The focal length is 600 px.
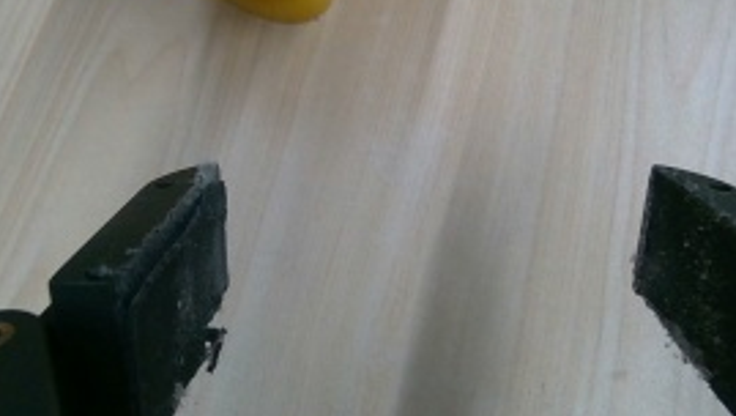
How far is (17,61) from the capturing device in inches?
8.34

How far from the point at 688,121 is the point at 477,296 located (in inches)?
3.37

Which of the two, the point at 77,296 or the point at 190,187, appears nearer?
the point at 77,296

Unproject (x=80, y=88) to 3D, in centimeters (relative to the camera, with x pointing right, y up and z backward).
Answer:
(-10.0, 4.2, -20.6)

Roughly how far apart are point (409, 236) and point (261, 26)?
9.0 centimetres

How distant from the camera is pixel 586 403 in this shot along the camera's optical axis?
0.167 m

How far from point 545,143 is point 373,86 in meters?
0.059

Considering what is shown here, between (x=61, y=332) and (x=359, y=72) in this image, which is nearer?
(x=61, y=332)

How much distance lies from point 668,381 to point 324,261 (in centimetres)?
10.4

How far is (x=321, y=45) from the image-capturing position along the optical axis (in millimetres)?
200

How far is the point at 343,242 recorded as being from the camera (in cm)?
18.4

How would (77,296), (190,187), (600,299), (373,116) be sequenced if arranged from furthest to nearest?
(373,116) → (600,299) → (190,187) → (77,296)

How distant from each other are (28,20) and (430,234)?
16.6 centimetres

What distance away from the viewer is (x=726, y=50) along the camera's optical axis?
7.25 inches

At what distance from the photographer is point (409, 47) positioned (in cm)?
19.7

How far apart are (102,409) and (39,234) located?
0.147 metres

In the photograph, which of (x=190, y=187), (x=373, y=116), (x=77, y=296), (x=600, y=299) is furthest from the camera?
(x=373, y=116)

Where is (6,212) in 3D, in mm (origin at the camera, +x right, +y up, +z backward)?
(-120, -1, -199)

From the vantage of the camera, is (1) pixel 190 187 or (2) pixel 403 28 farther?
(2) pixel 403 28

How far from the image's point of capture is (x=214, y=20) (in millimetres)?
207

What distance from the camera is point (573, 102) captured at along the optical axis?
0.186 meters

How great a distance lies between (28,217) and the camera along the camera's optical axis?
198 millimetres

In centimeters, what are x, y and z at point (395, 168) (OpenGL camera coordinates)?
(0.9, 1.3, -18.8)
